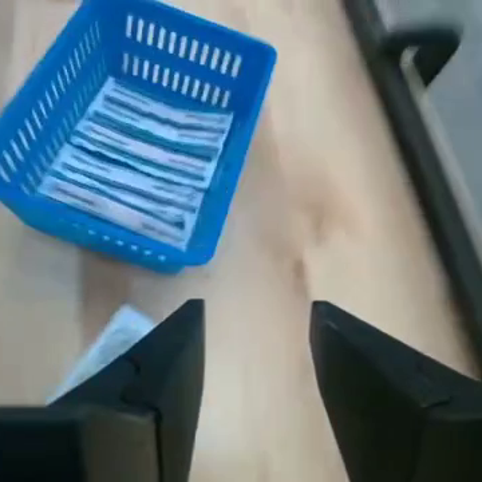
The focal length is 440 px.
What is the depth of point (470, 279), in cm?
26.6
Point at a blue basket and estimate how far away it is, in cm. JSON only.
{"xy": [125, 134], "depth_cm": 27.8}
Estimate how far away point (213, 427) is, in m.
0.215
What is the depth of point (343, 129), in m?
0.320
